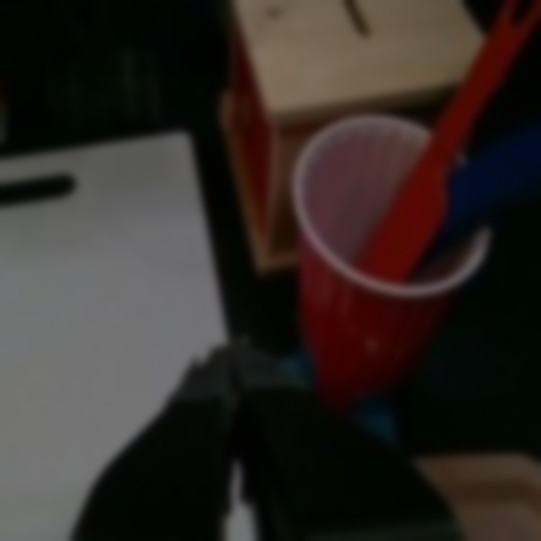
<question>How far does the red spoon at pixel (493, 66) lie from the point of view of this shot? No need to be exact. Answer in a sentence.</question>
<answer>It's roughly 31 cm from the lens.</answer>
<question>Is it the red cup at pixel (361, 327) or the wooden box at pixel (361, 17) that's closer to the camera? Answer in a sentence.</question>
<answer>Pretty sure it's the red cup.</answer>
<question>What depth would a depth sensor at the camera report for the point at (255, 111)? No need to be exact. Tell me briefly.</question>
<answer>Close to 41 cm.</answer>
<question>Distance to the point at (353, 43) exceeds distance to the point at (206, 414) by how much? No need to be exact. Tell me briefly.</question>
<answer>Estimated 29 cm.</answer>
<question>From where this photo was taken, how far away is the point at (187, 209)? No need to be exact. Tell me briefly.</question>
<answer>Approximately 47 cm.</answer>
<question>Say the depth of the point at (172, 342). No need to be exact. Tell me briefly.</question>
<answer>40 cm.</answer>
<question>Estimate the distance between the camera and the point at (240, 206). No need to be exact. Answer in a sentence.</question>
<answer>The depth is 47 cm.</answer>
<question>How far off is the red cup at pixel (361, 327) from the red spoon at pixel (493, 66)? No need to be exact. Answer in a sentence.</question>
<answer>The distance is about 12 cm.</answer>
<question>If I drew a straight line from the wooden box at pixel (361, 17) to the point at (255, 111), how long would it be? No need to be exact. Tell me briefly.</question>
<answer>Just about 9 cm.</answer>
